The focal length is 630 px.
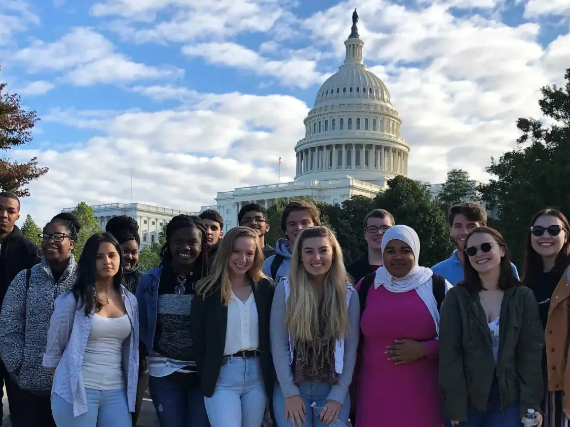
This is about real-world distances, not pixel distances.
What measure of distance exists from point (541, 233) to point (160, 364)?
3012mm

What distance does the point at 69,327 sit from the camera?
4321 mm

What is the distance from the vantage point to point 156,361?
15.3 ft

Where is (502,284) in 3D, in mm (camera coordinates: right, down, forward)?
(1506, 493, 4388)

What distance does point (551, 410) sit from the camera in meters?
4.33

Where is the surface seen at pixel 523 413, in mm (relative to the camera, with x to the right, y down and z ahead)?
(1565, 1316, 4167)

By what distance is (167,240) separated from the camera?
497 centimetres

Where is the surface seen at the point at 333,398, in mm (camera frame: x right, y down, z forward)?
(331, 1266, 4280)

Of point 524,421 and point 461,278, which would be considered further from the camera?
point 461,278

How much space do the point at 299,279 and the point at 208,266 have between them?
33.9 inches

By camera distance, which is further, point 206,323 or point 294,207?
point 294,207

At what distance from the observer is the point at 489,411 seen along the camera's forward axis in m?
4.31

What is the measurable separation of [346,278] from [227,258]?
35.0 inches

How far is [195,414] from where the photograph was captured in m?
4.63

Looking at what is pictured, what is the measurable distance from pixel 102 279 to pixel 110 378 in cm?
71

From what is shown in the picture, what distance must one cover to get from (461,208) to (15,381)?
4.26 meters

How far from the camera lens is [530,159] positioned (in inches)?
1093

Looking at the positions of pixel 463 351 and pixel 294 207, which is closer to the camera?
pixel 463 351

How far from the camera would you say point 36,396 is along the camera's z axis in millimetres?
4763

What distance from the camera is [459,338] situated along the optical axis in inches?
166

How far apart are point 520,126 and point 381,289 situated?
29.0 metres
